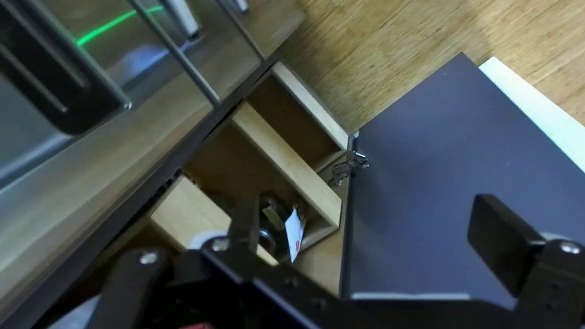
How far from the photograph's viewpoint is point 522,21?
1161mm

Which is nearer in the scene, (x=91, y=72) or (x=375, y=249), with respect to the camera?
(x=91, y=72)

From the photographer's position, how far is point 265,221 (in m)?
0.86

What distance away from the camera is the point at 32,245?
0.752ft

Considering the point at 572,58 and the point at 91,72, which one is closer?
the point at 91,72

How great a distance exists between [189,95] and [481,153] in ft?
1.65

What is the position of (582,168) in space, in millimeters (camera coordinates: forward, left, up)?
(498, -363, -5)

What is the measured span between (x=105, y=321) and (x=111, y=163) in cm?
24.5

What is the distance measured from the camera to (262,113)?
1166 millimetres

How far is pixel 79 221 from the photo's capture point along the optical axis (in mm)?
260

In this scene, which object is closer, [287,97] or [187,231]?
[187,231]

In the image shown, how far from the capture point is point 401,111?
1115 mm

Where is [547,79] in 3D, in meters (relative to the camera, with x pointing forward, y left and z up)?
(1.225, -0.784, 0.261)

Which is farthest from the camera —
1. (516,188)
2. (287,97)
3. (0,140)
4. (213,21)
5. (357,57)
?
(357,57)

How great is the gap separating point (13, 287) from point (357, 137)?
44.94 inches

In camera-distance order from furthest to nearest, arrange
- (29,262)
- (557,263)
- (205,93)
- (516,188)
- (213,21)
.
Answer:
(213,21) → (516,188) → (205,93) → (29,262) → (557,263)

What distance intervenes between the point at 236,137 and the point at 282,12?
0.40 m

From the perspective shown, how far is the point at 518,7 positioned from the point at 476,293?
100.4cm

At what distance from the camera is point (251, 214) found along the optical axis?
0.447ft

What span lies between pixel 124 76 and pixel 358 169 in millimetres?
748

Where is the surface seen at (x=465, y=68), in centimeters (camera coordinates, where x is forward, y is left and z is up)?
(101.3, -44.2, 24.5)

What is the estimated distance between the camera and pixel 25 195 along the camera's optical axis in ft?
0.79

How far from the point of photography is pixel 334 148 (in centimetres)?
117.8
